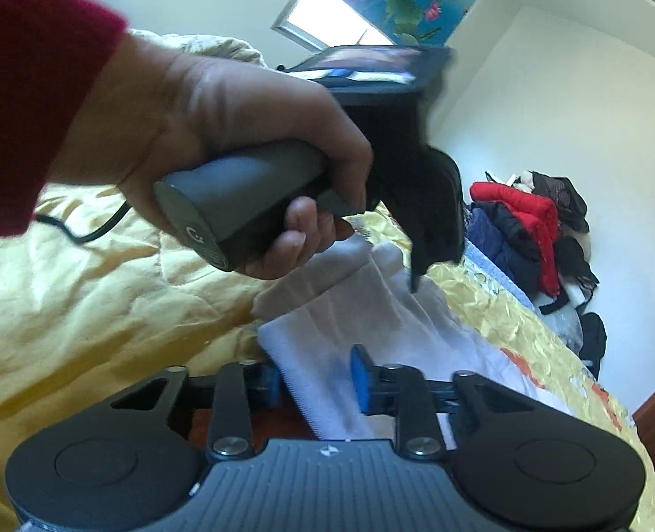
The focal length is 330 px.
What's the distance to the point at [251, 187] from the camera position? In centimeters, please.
10.7 centimeters
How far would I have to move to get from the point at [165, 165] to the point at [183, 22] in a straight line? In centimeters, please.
196.0 centimeters
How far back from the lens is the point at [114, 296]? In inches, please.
5.3 inches
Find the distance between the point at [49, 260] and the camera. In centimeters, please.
12.0 centimeters
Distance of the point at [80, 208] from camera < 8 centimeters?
nope
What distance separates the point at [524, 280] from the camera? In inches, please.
52.9 inches
